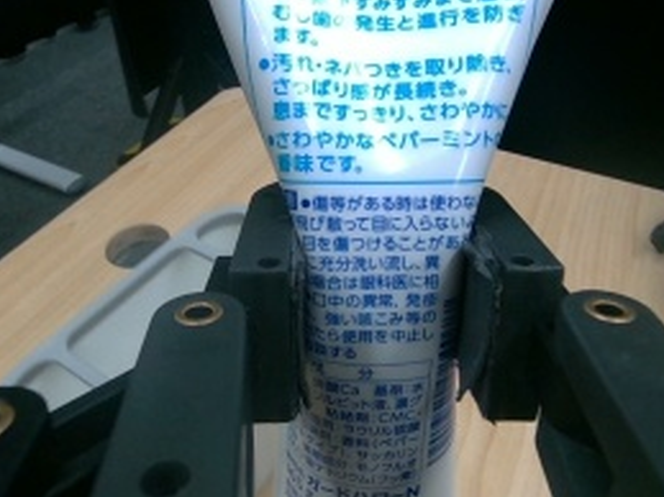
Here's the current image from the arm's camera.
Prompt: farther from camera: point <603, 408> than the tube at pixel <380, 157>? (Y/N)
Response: N

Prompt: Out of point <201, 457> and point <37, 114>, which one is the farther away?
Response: point <37, 114>

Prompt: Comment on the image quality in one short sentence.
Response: The image is somewhat soft and low in resolution, with a bright glare near the top.

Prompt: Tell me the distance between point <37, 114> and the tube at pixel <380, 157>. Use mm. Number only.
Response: 2009

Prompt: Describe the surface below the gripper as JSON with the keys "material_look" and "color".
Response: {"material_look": "wood", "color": "light brown"}

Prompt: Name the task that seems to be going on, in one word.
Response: Grasping

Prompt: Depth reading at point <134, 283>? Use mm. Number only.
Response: 392

